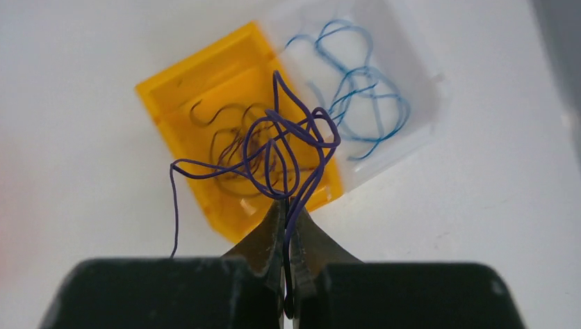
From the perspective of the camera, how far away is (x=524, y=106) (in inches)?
13.93

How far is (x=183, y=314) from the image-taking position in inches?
1.14

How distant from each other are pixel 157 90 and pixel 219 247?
17.8 cm

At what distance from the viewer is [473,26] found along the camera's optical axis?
1.156 ft

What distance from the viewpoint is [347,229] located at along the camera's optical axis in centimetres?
34.0

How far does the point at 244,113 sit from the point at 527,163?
337 millimetres

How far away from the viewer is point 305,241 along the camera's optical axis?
89 millimetres

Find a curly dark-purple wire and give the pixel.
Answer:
[301, 131]

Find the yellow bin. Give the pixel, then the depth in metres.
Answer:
[177, 95], 0.289 metres

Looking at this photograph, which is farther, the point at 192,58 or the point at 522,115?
the point at 522,115

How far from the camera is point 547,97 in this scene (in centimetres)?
35.6

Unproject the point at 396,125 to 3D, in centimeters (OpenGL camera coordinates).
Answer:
(12.0, 4.5, -34.2)

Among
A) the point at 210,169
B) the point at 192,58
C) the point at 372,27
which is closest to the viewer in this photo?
the point at 192,58

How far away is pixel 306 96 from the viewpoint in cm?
33.5

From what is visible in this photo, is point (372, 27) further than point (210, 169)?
Yes

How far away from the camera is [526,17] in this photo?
358 mm

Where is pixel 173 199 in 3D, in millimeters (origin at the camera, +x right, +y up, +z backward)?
(-131, -39, -331)

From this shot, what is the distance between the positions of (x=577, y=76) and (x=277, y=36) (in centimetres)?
36.5

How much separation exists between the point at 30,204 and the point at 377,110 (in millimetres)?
398
